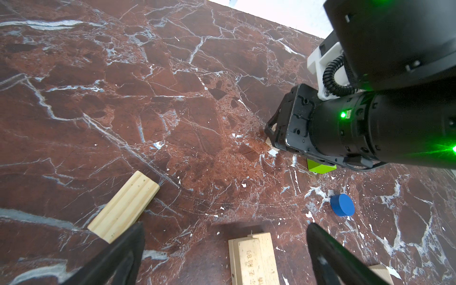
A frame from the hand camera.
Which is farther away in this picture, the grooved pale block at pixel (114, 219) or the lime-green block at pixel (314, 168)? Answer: the lime-green block
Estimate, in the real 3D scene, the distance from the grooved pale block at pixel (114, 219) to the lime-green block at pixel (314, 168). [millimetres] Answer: 274 mm
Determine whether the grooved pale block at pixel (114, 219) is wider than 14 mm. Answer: yep
